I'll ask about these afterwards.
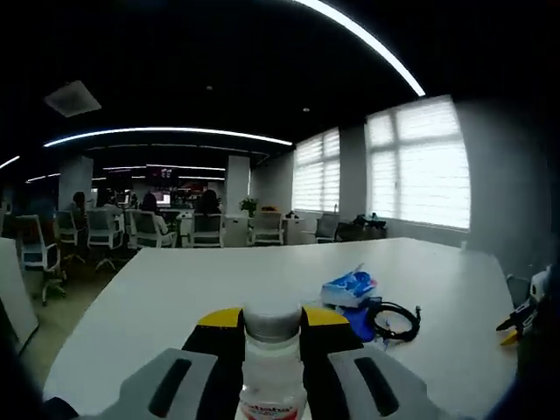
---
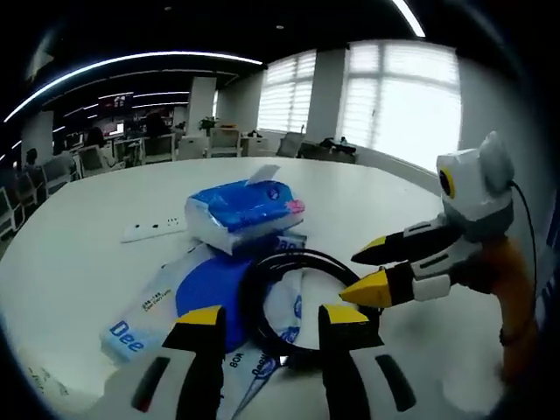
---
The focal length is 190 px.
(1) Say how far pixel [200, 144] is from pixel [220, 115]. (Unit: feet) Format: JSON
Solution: {"result_ft": 13.4}
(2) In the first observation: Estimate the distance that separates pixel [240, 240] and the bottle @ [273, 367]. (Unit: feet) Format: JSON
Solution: {"result_ft": 10.2}
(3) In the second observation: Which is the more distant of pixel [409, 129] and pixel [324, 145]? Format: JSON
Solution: {"result": "pixel [324, 145]"}
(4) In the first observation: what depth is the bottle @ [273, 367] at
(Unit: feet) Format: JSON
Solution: {"result_ft": 0.7}
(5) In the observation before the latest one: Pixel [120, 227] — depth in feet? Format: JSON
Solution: {"result_ft": 7.9}
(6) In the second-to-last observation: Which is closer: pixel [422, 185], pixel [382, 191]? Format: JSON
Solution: {"result": "pixel [422, 185]"}
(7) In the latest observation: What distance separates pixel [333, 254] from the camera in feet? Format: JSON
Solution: {"result_ft": 0.8}
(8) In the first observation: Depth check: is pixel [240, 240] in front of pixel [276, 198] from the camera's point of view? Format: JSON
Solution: {"result": true}
